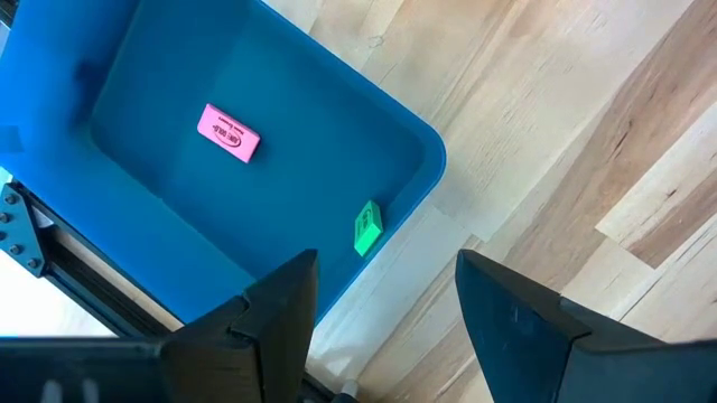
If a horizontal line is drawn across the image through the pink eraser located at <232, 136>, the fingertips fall below it.
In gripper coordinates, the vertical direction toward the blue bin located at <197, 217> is down.
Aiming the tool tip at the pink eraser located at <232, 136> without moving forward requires 102 millimeters left and 14 millimeters up.
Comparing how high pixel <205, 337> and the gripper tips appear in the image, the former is lower.
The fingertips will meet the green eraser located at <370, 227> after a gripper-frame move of 5 millimeters left, 30 millimeters down and 99 millimeters forward.
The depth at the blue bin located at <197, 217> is 290 millimeters.
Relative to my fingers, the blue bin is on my left.
